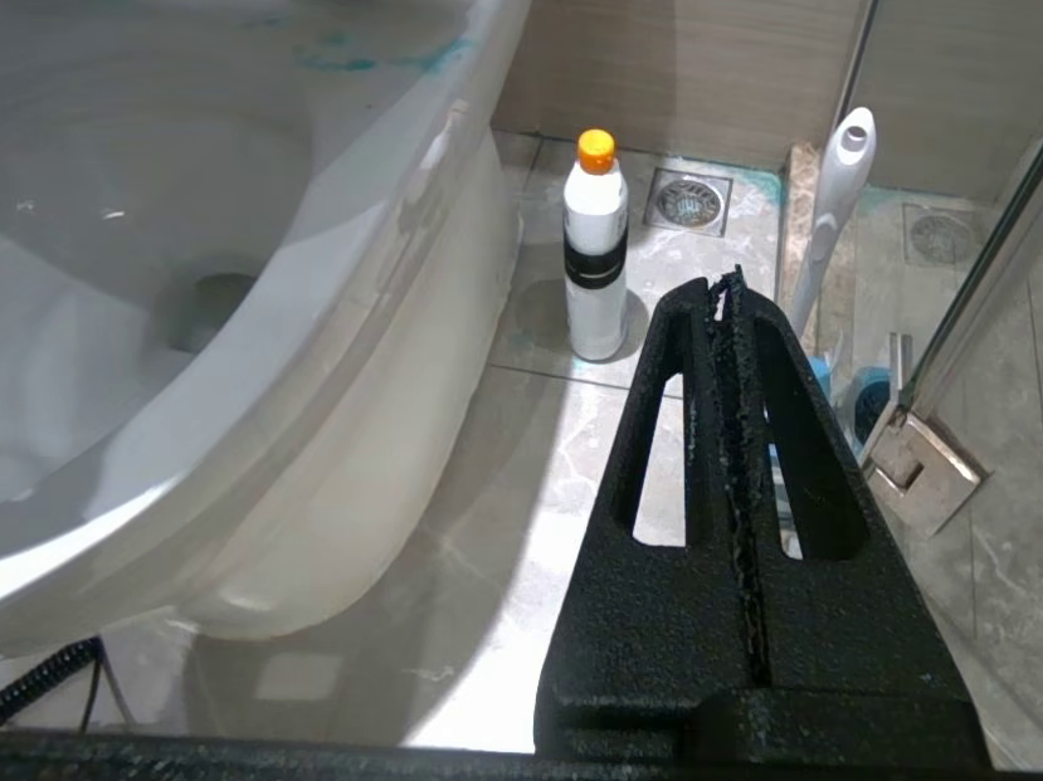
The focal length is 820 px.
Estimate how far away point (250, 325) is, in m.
0.418
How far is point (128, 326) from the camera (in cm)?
61.5
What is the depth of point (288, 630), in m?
0.705
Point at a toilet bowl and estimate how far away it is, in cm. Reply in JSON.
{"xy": [141, 269], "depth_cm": 63.2}
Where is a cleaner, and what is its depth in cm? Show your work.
Location: (595, 245)
Opposite edges: (562, 245), (626, 244)
Size in pixels = √((626 − 562)² + (245 − 244)²) = 64 px
Real size ≈ 5.9 cm
Distance = focal length × real size ÷ size in pixels = 820 × 5.9 ÷ 64 = 75.6 cm
